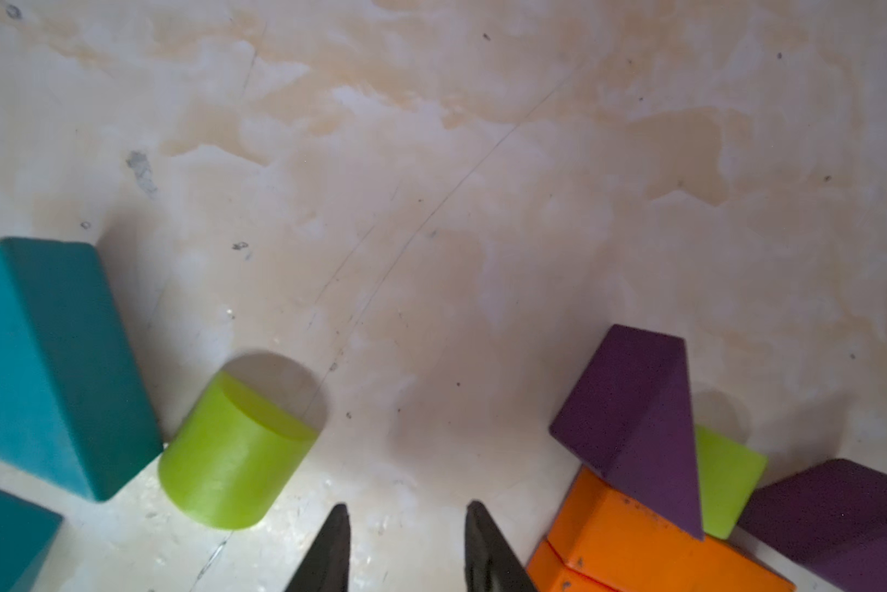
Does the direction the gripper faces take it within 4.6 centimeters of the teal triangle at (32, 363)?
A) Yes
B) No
B) No
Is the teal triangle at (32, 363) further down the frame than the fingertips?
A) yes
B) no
B) no
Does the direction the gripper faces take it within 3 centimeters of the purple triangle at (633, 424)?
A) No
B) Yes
A) No
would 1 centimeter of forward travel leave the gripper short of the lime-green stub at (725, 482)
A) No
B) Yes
B) Yes
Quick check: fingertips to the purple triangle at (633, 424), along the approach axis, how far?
18 millimeters
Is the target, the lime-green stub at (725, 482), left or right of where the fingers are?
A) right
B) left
A) right
